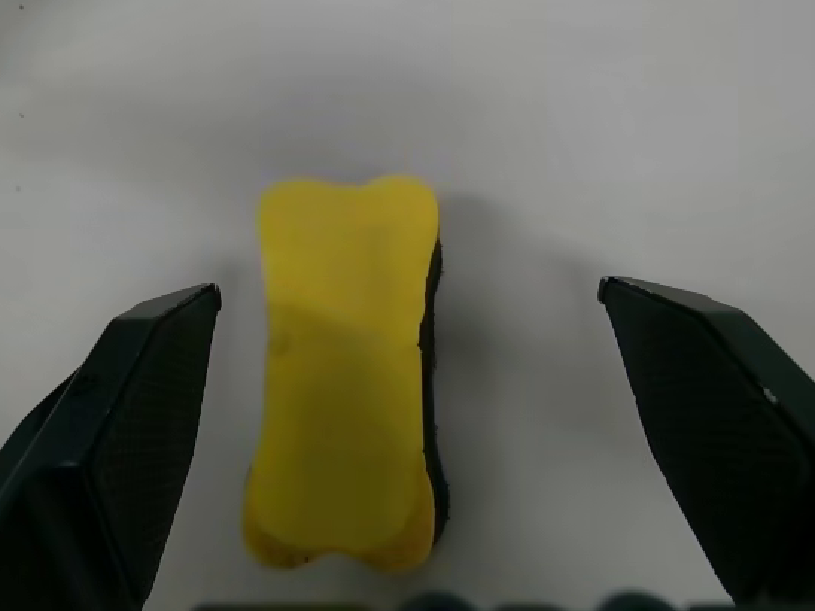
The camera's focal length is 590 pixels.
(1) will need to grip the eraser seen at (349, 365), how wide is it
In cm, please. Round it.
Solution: Roughly 3 cm.
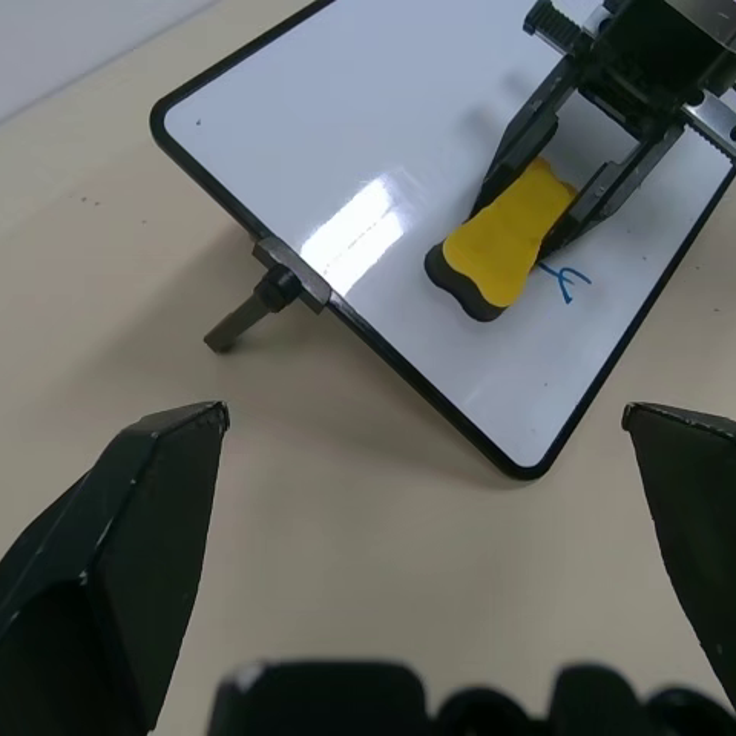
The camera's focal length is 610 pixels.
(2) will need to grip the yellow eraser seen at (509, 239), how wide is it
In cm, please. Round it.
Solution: Roughly 3 cm.
